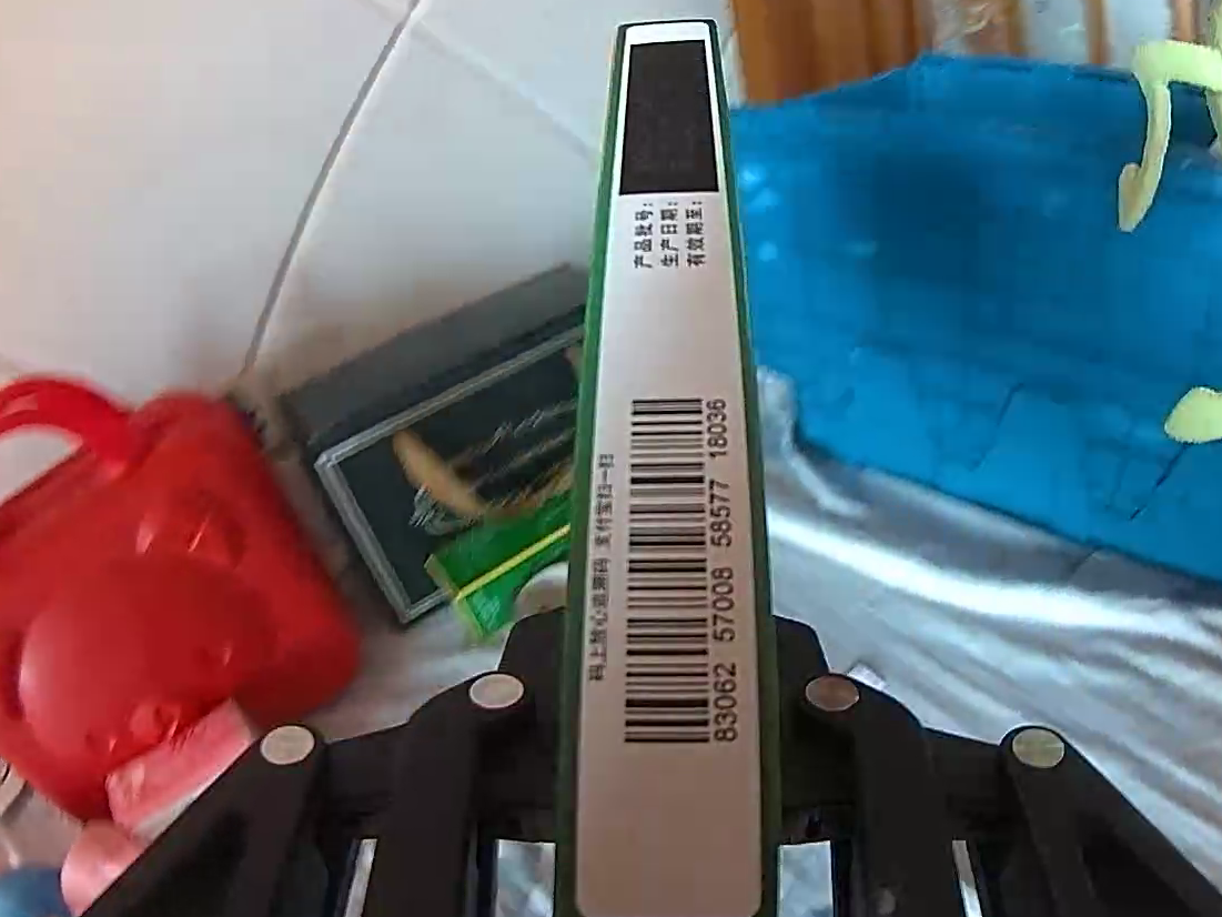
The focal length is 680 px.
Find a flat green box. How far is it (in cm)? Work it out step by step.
Position in the image: (668, 482)
Opposite edges: (577, 480), (761, 485)
Size in the image = √((761 - 577)² + (485 - 480)²) = 184 px
True size ≈ 2.0 cm
Distance = focal length · true size / size in the image = 680 · 2.0 / 184 = 7.4 cm
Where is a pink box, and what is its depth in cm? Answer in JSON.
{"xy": [172, 771], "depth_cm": 28.1}
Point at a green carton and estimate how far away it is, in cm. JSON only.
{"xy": [505, 571], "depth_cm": 46.0}
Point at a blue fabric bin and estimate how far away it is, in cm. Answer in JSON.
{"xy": [1049, 326], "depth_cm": 34.0}
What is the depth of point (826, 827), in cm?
6.4
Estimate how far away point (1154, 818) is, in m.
0.244
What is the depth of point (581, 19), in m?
0.702
